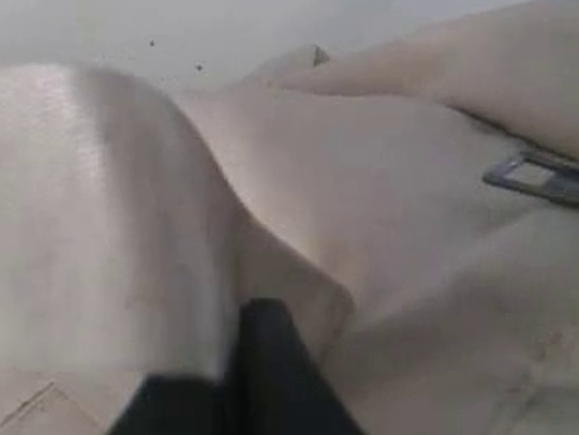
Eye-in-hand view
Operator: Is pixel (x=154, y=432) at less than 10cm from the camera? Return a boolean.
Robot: True
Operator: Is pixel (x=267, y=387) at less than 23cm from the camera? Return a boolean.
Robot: True
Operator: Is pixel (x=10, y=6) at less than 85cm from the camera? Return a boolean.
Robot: True
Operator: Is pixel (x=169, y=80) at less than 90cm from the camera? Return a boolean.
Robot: True
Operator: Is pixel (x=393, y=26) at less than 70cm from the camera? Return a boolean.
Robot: True
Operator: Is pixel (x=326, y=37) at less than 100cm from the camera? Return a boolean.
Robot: True
